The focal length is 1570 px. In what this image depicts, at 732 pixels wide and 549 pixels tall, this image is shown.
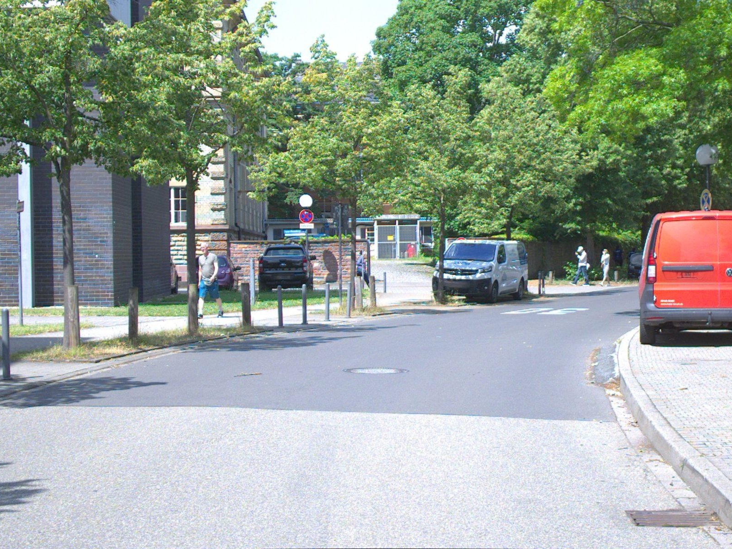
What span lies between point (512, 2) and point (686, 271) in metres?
57.6

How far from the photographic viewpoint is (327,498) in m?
9.58

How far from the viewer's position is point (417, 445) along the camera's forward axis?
11.9 meters

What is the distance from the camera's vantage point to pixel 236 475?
1047 cm

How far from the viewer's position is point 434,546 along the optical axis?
7961 mm

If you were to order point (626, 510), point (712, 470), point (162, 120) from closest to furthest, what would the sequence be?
point (626, 510) → point (712, 470) → point (162, 120)

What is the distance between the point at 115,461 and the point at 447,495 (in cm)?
272

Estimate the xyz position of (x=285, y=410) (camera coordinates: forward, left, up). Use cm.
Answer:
(1459, 75, -125)

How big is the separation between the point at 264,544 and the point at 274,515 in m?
0.70

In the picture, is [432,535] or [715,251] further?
[715,251]

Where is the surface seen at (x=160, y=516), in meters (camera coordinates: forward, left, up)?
(8.88, 1.16, -1.36)

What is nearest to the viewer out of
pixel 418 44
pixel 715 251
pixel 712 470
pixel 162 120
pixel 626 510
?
pixel 626 510

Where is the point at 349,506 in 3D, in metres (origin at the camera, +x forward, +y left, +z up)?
(9.26, 0.10, -1.36)

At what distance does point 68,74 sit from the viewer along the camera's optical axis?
69.7 ft

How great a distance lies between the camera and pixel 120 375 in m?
18.7

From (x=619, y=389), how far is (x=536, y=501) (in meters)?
6.82

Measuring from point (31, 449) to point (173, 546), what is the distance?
4352 mm

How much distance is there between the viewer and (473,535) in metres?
8.30

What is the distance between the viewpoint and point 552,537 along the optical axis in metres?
8.21

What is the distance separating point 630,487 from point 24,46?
1353cm

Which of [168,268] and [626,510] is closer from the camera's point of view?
[626,510]

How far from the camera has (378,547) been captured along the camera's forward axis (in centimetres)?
802

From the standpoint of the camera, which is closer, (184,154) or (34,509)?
(34,509)
